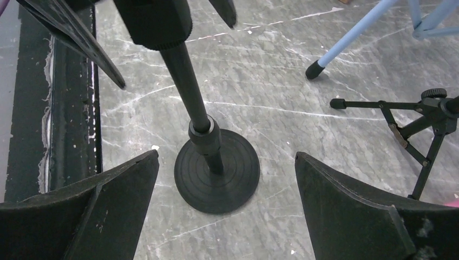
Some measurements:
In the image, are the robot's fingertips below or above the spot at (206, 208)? Above
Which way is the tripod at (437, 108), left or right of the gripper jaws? Right
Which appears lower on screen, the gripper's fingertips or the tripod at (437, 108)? The gripper's fingertips
